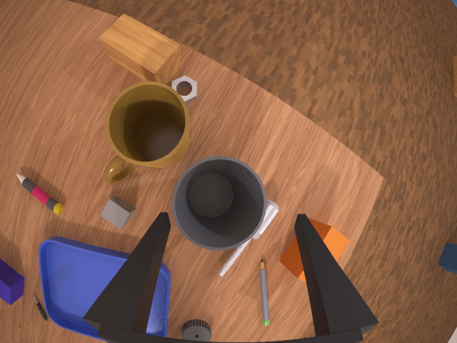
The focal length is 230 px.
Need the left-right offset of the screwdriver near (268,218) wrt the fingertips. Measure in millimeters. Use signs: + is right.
45
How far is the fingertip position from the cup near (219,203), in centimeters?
15.9
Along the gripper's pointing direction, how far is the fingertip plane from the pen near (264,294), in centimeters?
5.7
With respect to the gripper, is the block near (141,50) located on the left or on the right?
left
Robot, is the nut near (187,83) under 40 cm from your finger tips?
yes
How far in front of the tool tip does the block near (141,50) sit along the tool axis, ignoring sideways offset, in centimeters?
16.3
